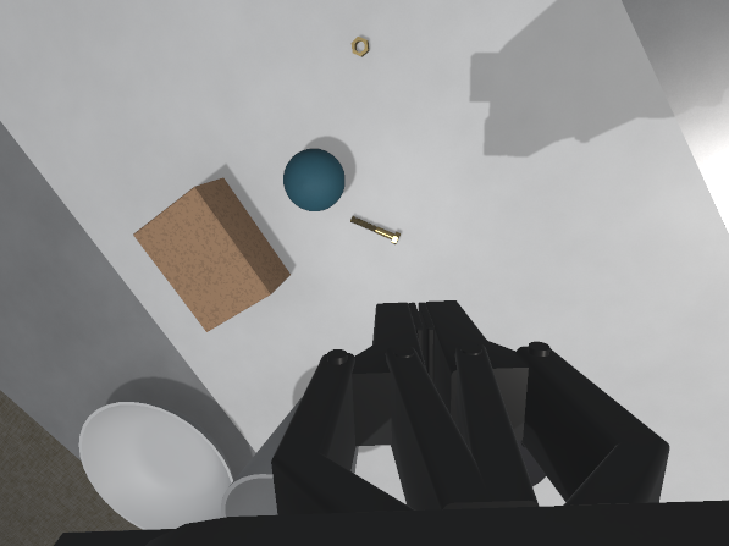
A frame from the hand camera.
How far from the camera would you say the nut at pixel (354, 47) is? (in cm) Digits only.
27.0

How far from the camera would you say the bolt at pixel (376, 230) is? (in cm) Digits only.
30.5

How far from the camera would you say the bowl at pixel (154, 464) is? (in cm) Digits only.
44.0

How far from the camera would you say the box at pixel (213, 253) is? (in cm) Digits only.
29.9

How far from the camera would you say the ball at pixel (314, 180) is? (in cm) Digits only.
26.8

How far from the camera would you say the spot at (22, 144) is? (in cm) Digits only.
34.8

